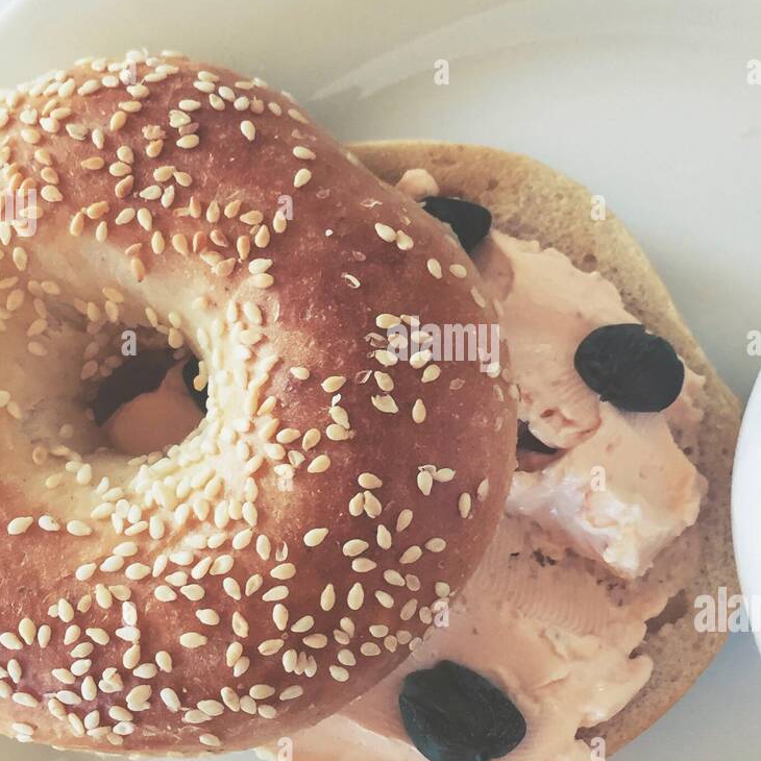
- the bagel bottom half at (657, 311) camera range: 26 cm.
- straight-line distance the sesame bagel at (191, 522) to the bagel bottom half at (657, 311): 8 cm.
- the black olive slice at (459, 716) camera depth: 25 cm.
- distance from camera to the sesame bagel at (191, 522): 23 cm.
